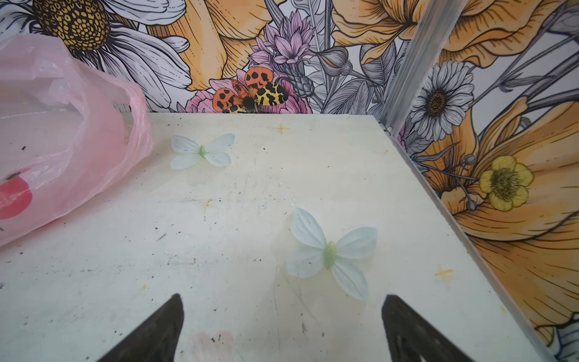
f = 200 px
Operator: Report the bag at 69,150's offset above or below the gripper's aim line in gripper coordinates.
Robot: Shift 32 millimeters up.
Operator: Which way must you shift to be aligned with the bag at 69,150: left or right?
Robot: The answer is left.
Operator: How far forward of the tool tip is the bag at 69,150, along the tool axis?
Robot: 138 millimeters ahead.
